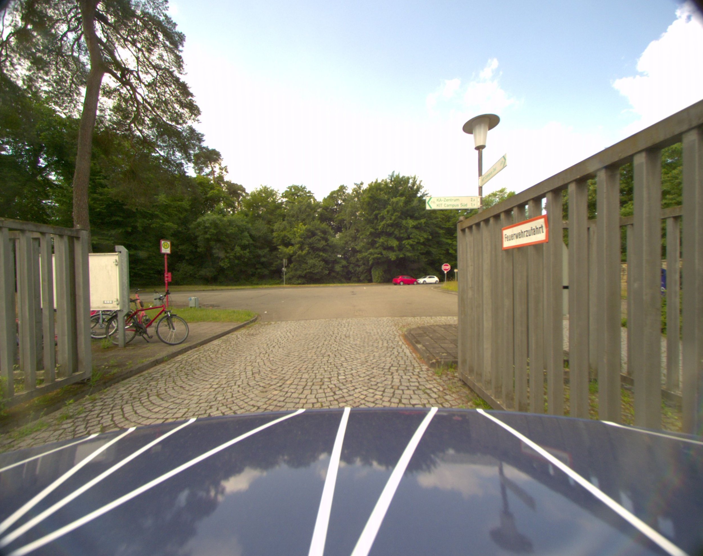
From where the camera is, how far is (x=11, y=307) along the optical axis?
288 centimetres

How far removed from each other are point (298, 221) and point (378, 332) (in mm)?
41754

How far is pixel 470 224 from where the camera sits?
154 feet

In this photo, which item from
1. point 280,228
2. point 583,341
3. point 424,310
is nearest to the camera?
point 583,341

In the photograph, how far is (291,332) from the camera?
811 centimetres

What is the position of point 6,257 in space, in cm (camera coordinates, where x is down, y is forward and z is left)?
(-28, 350, 478)

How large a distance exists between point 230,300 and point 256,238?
27318 millimetres

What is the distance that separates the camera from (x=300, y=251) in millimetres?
42652

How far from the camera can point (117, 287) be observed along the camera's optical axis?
545 centimetres

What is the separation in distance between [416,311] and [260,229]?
129 ft

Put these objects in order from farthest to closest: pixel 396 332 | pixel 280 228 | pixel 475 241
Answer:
pixel 280 228 → pixel 396 332 → pixel 475 241

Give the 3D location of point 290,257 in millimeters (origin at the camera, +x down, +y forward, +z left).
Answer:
(-3489, 43181, 10382)

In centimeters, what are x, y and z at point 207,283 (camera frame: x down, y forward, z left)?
(78, 3986, 2245)

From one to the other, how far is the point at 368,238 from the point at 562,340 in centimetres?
4239

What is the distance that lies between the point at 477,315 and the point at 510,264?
0.87m

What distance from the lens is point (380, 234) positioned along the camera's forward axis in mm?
46729

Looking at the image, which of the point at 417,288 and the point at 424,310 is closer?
the point at 424,310

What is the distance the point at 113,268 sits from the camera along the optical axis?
541 cm

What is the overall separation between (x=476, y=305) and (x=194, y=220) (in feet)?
147

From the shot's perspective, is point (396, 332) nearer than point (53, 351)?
No

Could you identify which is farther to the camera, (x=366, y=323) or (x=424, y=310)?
(x=424, y=310)

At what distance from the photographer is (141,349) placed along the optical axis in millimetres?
5916

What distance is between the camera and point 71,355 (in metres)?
3.52
